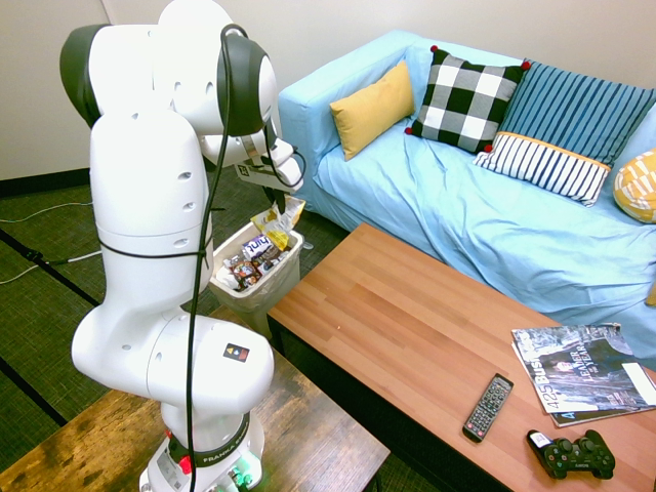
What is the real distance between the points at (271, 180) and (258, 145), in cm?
17.8
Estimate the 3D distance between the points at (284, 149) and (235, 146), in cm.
14.9
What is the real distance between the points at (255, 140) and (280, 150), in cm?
12.1
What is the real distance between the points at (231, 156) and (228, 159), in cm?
1.0
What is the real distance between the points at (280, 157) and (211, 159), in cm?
16.2
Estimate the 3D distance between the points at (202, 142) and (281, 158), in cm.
21.0
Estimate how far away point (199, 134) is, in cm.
67.7
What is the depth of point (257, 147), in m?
0.792
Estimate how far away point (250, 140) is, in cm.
78.0
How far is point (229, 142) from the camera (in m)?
0.775
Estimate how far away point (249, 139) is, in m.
0.778
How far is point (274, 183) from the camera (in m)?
0.962
